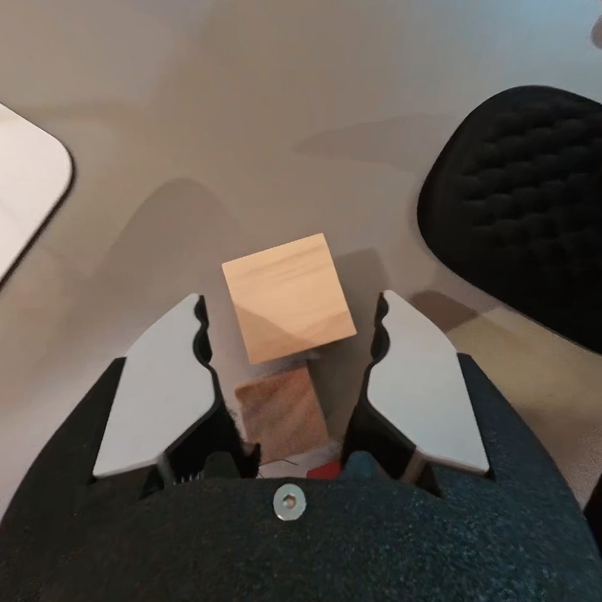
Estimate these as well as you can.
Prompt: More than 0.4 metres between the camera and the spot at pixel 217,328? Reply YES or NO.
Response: NO

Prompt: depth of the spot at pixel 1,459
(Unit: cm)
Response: Around 16.5 centimetres

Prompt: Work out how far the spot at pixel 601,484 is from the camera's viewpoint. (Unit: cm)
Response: Around 16.6 centimetres

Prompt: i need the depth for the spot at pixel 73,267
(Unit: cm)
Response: Around 18.2 centimetres

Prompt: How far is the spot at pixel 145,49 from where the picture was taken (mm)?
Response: Around 202 millimetres

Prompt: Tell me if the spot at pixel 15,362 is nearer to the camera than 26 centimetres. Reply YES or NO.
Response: YES

